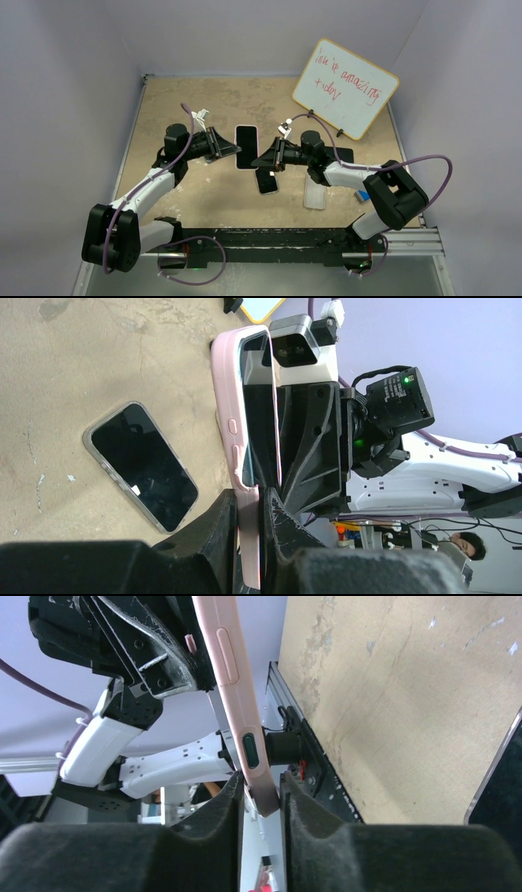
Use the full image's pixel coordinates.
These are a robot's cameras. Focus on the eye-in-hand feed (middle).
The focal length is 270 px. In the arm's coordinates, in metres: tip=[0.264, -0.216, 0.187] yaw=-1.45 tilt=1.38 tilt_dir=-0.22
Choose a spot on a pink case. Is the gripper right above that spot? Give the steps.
Pink case: at (224, 391)
Where the gripper would land: (78, 510)
Offset right in the picture ≈ -0.050 m (as if seen from straight overhead; perspective puts the point's pixel right of the landing spot)
Offset up in the picture ≈ 0.032 m
Picture right, in the arm's axes = (cos(yaw), sin(yaw)) = (cos(-1.45), sin(-1.45)) = (0.121, -0.993)
Picture up, in the arm's axes = (-sin(yaw), cos(yaw)) = (0.993, 0.121)
Move = offset right * picture right + offset up * picture up = -0.050 * (0.121, -0.993) + 0.032 * (0.993, 0.121) = (0.026, 0.054) m
Target = tip + move = (0.264, -0.216) + (0.026, 0.054) = (0.290, -0.162) m
Distance to move = sqrt(0.026^2 + 0.054^2) = 0.060 m
Lined up (within 0.02 m)? 0.060 >= 0.02, so no
